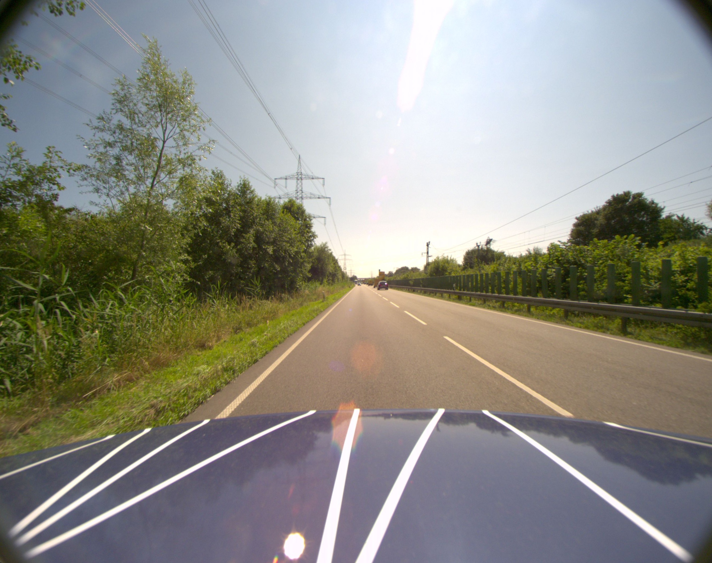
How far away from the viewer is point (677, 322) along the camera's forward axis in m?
5.68

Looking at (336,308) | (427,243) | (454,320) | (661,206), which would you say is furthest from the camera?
(427,243)

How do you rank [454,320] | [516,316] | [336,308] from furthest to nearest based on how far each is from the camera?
[336,308]
[516,316]
[454,320]

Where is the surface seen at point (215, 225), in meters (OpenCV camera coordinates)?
(-7.40, -3.07, 13.04)

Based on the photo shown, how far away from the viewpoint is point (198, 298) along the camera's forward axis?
12443mm

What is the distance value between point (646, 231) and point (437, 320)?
1787 inches

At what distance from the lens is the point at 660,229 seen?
3306 cm

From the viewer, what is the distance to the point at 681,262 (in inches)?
320

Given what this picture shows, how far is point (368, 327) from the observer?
9.28m

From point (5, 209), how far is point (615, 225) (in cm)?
5727

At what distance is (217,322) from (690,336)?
1209cm

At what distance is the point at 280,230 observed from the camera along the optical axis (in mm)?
17203

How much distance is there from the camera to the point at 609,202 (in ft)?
130

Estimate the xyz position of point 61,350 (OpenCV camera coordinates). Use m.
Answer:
(-5.03, 1.12, 4.26)

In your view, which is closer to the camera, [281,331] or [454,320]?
[281,331]

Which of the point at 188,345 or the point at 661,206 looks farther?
the point at 661,206

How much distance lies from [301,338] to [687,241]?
43.4 m

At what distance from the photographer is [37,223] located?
548 cm

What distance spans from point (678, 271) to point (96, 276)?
17691 mm

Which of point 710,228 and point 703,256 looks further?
point 710,228

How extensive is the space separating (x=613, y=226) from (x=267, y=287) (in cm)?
5098

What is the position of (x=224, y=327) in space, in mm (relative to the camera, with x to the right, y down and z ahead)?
(-4169, 1365, 7859)

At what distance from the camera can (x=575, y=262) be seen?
12.4 meters
